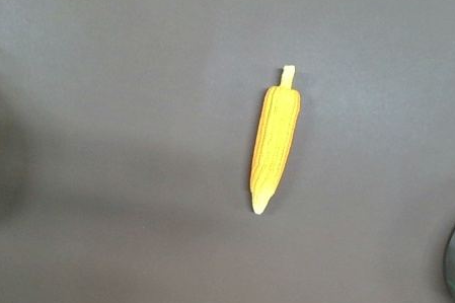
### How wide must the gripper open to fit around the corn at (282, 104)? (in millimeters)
48 mm

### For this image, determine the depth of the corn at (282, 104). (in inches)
20.5 in

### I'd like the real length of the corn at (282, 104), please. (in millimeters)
210 mm

